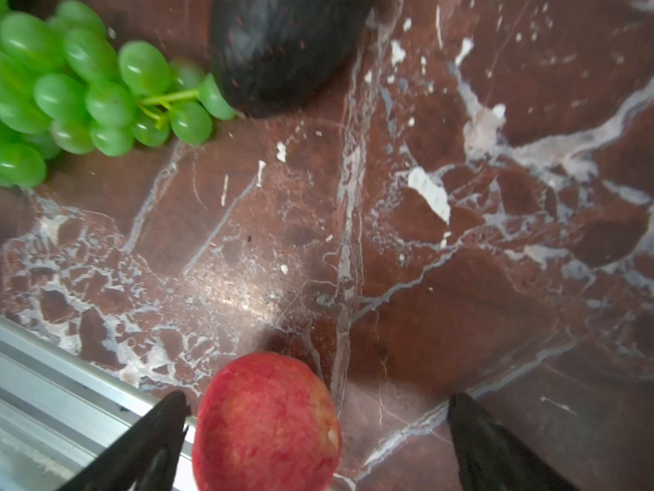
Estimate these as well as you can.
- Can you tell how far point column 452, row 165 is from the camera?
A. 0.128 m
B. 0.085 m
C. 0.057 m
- A
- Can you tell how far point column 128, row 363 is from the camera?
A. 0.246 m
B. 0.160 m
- B
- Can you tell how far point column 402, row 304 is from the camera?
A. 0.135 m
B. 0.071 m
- A
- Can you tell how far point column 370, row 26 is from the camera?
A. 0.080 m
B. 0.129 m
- B
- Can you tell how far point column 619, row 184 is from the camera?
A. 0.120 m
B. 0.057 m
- A
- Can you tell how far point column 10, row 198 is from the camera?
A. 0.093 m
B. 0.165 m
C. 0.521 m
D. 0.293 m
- B
